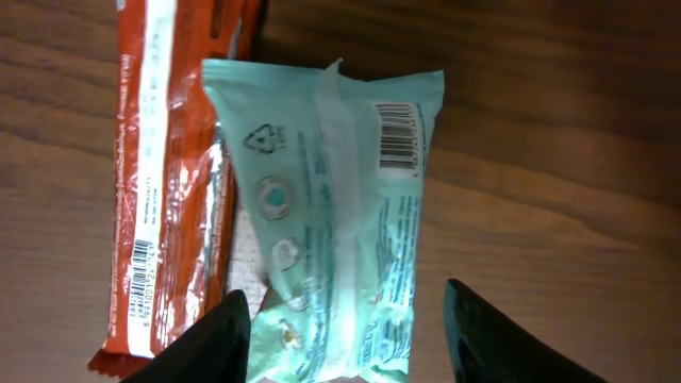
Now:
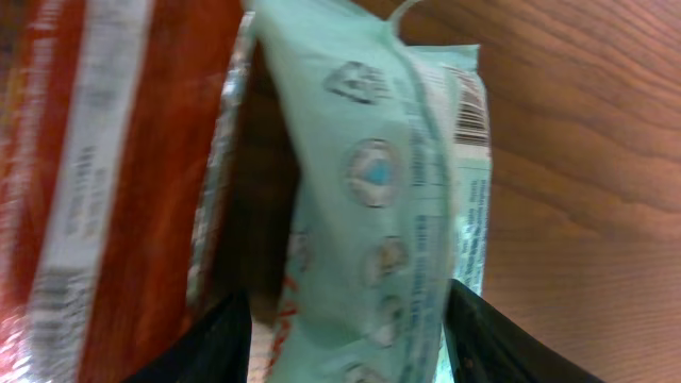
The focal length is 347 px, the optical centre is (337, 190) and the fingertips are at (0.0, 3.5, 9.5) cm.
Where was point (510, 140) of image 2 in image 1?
[498, 152]
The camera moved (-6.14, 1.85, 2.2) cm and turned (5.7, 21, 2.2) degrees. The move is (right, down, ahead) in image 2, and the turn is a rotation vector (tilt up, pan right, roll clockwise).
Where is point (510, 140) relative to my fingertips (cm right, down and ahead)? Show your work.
Same point in image 1: (498, 152)
Lens distortion: small
With the camera's turn undone = (498, 152) rotated by (-5.7, -21, -2.2) degrees = (359, 186)
Parallax in x = 359 - 510 = -151 px
Pixels from centre = 359 - 337 = 22 px
Depth = (focal length · move right - pixels from centre · move ahead) / parallax = (347 · (-6.14) - 22 · 2.2) / (-151) = (-2130.58 - 48.4) / (-151) = -2178.98 / (-151) = 14.4 cm
Right of the camera = (x - centre x) · depth / focal length = (510 - 337) · 14.4 / 347 = 7.2 cm
Down from the camera = (y - centre y) · depth / focal length = (140 - 190) · 14.4 / 347 = -2.1 cm
From the fingertips = (right, down, depth) - fingertips = (7.2, -2.1, 14.4) - (0.0, 3.5, 9.5) = (7.2, -5.6, 4.9) cm
Between the fingers? no
